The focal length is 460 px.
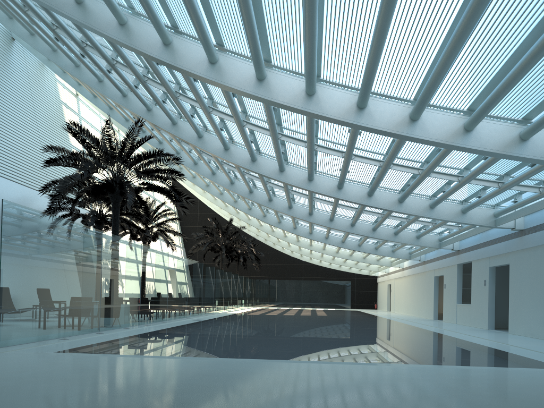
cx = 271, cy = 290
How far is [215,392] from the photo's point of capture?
16.0 feet

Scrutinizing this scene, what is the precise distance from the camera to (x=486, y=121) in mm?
8131

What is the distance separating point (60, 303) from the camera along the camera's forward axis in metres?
10.2

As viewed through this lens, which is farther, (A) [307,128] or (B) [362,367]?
(A) [307,128]

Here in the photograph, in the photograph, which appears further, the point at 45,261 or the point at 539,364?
the point at 45,261

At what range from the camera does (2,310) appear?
8290 mm

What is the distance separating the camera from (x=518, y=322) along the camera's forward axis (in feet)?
46.6

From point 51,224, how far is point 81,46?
5526 mm

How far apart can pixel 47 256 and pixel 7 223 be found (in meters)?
1.39

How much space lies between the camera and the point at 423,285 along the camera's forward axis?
2652 centimetres

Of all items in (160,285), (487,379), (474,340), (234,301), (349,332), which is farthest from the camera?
(234,301)

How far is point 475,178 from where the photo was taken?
1121cm

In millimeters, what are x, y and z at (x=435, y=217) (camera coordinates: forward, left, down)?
(14191, -5021, -2242)

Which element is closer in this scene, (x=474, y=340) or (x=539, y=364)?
(x=539, y=364)

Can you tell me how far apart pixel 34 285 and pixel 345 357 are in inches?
246

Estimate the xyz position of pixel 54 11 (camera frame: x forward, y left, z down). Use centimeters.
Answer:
(902, 423, -542)

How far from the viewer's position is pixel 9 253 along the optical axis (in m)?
8.44

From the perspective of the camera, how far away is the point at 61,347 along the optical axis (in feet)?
28.8

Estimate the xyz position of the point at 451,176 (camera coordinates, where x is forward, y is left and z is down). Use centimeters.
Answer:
(1132, -438, -278)

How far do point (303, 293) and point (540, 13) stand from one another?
38.8 metres

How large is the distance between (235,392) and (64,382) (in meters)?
2.00

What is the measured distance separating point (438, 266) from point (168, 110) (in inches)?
605

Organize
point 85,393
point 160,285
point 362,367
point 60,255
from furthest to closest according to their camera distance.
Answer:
point 160,285, point 60,255, point 362,367, point 85,393
